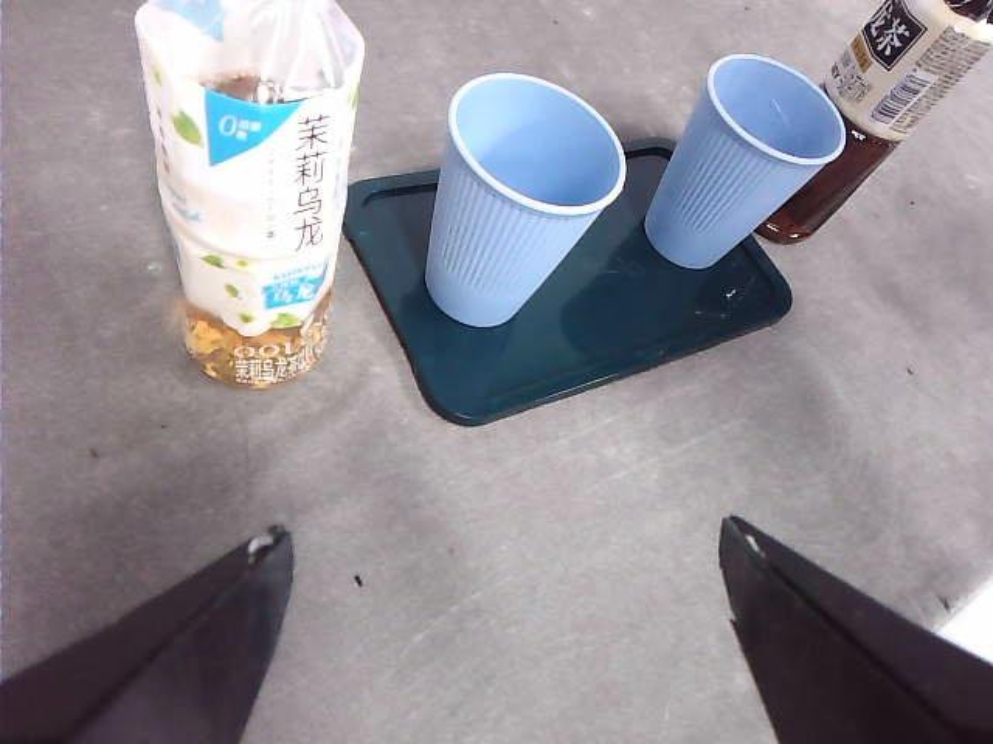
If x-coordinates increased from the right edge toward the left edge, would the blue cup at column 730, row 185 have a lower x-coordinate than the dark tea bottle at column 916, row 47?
no
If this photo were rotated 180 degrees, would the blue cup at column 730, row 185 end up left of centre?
yes
